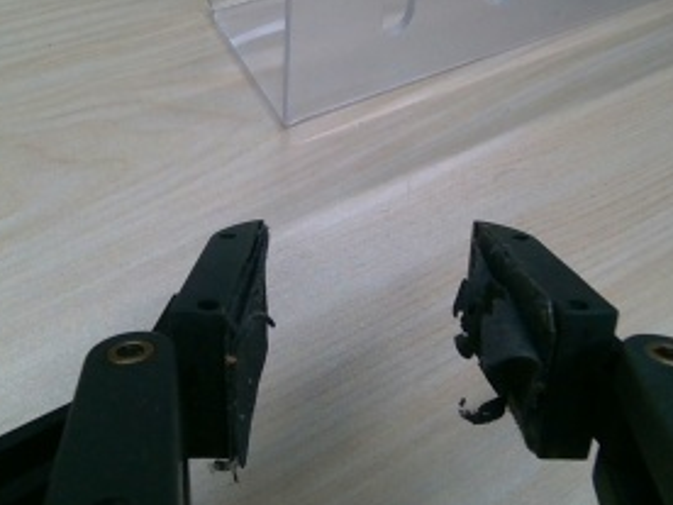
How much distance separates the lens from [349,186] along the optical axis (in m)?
0.171

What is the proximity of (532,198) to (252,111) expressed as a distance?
0.100m

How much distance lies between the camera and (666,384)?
66 millimetres

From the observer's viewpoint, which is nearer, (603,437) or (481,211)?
(603,437)

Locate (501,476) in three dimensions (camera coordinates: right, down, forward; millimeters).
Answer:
(41, 56, 133)

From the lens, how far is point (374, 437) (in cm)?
13.4

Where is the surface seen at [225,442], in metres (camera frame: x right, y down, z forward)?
(-0.016, 0.027, 0.076)

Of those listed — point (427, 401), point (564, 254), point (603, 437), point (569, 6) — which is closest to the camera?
point (603, 437)

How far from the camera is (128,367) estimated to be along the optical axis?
6.6 cm

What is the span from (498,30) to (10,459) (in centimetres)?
19.5

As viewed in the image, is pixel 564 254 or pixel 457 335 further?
pixel 564 254

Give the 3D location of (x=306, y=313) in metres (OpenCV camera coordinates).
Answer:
(-0.009, 0.017, 0.149)

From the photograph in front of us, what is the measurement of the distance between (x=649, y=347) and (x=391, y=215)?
0.101 m

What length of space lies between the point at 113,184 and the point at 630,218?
0.168 m

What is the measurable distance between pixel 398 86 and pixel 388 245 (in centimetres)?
6.6

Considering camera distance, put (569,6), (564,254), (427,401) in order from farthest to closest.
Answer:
1. (569,6)
2. (564,254)
3. (427,401)

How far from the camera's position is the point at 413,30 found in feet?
0.553

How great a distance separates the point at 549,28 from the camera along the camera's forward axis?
0.211 m

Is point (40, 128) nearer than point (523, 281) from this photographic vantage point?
No

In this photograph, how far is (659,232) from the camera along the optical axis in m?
0.175

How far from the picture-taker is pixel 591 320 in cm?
7.4

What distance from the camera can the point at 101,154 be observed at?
6.59 inches

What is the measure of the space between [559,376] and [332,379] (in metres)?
0.073
